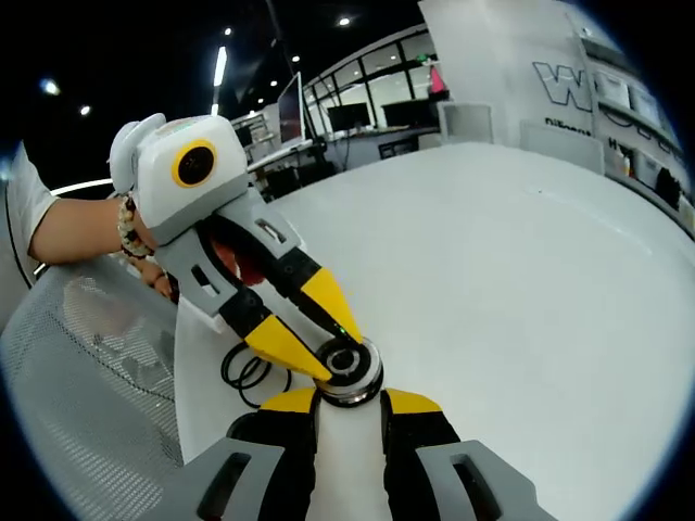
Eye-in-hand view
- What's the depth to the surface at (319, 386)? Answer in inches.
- I'd estimate 4.7 in.
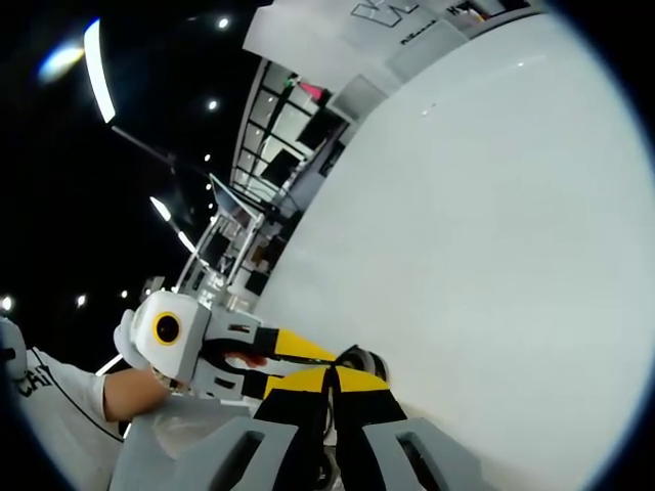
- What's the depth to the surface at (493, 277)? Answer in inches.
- I'd estimate 3.9 in.
